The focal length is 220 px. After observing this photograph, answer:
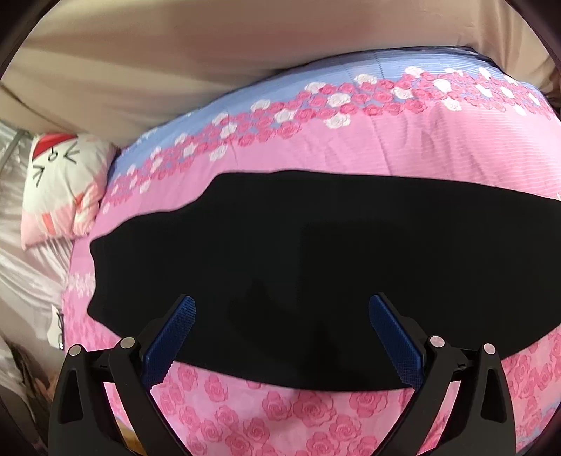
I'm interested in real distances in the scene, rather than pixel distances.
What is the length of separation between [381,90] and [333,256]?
0.28 m

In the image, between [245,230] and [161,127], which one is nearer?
[245,230]

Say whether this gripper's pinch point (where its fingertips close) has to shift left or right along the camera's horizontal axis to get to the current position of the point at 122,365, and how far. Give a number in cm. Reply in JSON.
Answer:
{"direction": "left", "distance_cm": 5.3}

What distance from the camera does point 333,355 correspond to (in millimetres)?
151

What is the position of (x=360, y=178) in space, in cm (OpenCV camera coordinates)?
(7.8, -5.7, 20.0)

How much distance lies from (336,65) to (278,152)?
0.24 meters

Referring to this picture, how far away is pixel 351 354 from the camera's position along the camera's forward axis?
14.6 cm

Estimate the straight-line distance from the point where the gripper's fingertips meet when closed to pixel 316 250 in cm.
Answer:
6.9

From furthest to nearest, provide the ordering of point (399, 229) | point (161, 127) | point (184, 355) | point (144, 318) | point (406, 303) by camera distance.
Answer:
point (161, 127)
point (144, 318)
point (184, 355)
point (399, 229)
point (406, 303)

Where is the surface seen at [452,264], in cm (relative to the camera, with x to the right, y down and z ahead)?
(14.3, 2.4, 14.0)

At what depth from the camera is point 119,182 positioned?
46.1cm

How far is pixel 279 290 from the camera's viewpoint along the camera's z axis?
187 mm

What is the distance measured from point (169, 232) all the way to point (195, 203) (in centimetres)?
5.4

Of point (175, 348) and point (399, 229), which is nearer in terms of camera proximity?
point (175, 348)

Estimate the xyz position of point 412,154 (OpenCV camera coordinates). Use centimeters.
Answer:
(14.7, -9.1, 20.0)

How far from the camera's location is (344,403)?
0.13 meters

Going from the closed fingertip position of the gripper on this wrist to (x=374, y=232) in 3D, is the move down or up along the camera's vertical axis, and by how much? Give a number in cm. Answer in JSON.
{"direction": "up", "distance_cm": 3.7}

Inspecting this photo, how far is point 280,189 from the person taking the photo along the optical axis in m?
0.22

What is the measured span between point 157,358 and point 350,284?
0.480 feet

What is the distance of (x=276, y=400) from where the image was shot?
15.3 centimetres

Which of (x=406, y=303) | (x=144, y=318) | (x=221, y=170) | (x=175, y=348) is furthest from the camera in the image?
(x=221, y=170)

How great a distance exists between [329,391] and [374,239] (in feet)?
0.44

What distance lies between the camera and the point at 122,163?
20.03 inches

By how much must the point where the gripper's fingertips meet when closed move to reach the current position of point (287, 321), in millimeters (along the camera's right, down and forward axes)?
(5, 38, 43)

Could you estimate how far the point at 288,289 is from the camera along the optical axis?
18.4cm

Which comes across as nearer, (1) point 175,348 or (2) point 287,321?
(1) point 175,348

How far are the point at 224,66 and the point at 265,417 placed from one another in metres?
0.52
